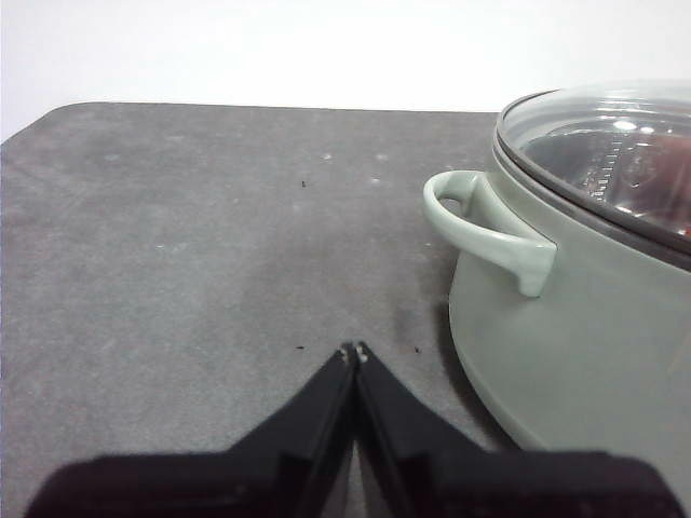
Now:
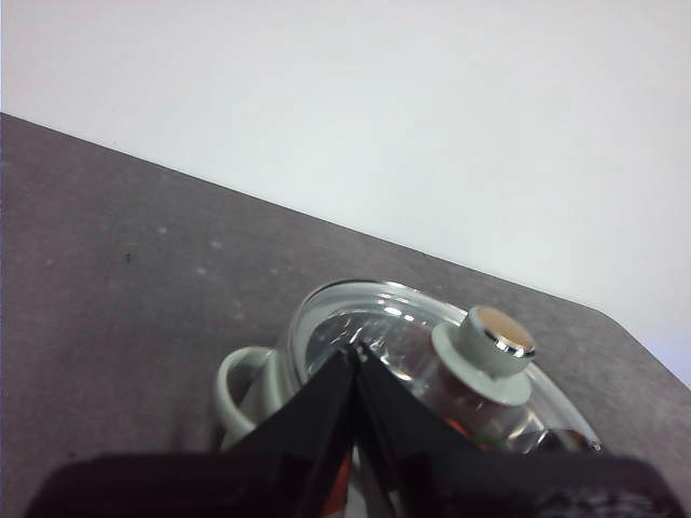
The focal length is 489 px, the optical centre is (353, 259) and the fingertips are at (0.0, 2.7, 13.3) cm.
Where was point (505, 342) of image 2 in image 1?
out of view
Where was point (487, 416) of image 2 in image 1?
out of view
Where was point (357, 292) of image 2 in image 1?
[567, 108]
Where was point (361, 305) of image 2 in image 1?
[579, 125]
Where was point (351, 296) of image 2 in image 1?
[561, 115]
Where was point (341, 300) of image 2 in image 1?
[550, 119]
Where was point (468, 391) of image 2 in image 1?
out of view
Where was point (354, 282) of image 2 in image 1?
[560, 95]
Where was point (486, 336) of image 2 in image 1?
out of view
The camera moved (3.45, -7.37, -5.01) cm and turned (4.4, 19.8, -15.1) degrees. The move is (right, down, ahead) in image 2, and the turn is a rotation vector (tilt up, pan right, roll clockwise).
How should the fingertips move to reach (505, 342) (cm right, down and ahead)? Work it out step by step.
Match in image 1: out of view, so can't triangulate
Estimated depth ≈ 28.4 cm
Right of the camera = (x - centre x) · depth / focal length = (505 - 353) · 28.4 / 489 = 8.8 cm
Down from the camera = (y - centre y) · depth / focal length = (342 - 259) · 28.4 / 489 = 4.8 cm
Offset = (right, down, depth) - fingertips = (8.8, 4.8, 28.4) - (0.0, 2.7, 13.3) = (8.8, 2.1, 15.1) cm
Between the fingers? no
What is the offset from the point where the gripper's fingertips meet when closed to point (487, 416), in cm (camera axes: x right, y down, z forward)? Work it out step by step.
Match in image 1: out of view, so can't triangulate
Estimated depth ≈ 29.6 cm
Right of the camera = (x - centre x) · depth / focal length = (487 - 353) · 29.6 / 489 = 8.1 cm
Down from the camera = (y - centre y) · depth / focal length = (416 - 259) · 29.6 / 489 = 9.5 cm
Offset = (right, down, depth) - fingertips = (8.1, 9.5, 29.6) - (0.0, 2.7, 13.3) = (8.1, 6.8, 16.3) cm
Between the fingers? no
